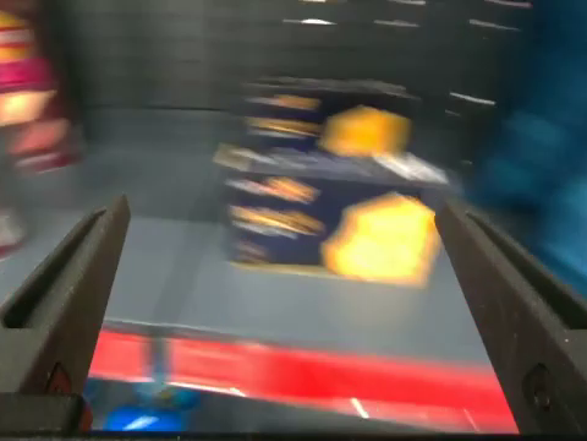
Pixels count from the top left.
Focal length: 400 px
Along the camera's viewing axis, the point at 138,140 is 54 cm out.
In the real scene, the point at 366,404 and the point at 395,48 are separated by 39 cm, point to point.
The range offset of the point at 330,49 beyond the point at 296,188 is 15 cm.
